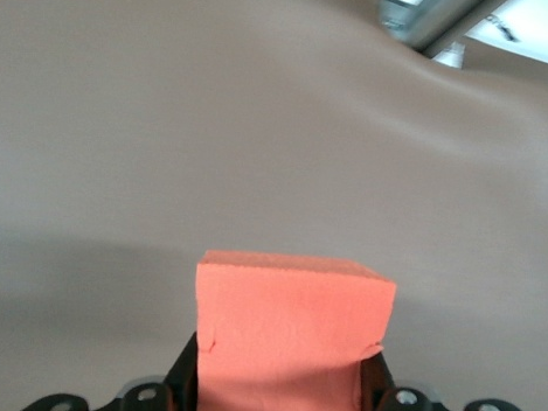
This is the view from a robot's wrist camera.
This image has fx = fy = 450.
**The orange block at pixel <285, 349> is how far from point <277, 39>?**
29.8 cm

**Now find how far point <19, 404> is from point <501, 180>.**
41.4 cm

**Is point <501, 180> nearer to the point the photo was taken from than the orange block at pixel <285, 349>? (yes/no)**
no

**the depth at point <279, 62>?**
37.0 cm

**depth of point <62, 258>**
32.3 cm

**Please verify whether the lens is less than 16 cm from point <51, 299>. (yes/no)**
no

